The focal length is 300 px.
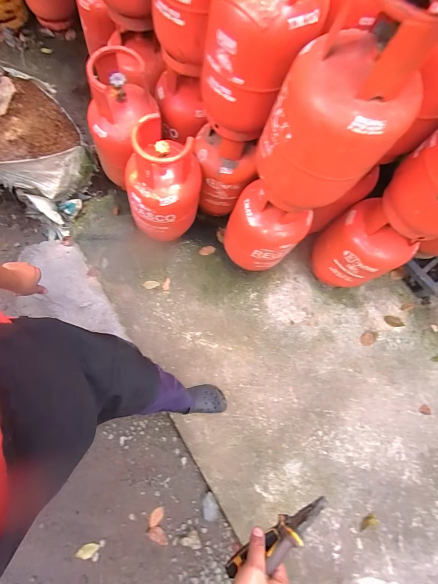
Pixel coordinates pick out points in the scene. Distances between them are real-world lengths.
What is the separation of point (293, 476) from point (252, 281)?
873 millimetres

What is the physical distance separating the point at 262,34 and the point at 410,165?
540 millimetres

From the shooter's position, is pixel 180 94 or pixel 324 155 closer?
pixel 324 155

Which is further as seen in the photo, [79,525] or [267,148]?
[79,525]

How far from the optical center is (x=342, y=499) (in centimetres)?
126.3

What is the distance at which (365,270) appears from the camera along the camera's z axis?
4.196ft

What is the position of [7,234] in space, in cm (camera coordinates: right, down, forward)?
(-104.1, -27.7, 132.6)

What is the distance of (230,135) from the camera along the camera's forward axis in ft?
3.51

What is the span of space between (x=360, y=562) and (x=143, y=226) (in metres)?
1.64

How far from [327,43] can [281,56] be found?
135 millimetres

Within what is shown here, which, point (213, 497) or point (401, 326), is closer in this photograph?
point (213, 497)

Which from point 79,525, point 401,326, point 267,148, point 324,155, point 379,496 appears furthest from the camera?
point 401,326

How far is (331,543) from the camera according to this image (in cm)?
120.0

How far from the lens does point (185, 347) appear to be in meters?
1.34

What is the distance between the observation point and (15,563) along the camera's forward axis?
960mm

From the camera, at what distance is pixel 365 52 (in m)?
0.68

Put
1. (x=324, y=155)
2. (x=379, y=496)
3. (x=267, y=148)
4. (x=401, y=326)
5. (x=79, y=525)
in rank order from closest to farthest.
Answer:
(x=324, y=155), (x=267, y=148), (x=79, y=525), (x=379, y=496), (x=401, y=326)

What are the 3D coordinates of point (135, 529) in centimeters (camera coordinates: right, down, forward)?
(-34.8, 96.5, 111.0)

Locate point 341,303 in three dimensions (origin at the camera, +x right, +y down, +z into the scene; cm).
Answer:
(57.4, 6.5, 152.4)

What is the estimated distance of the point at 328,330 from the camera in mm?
1477

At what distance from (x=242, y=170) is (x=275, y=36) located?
453mm

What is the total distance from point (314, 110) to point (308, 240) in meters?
0.91

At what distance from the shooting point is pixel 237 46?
78.8cm
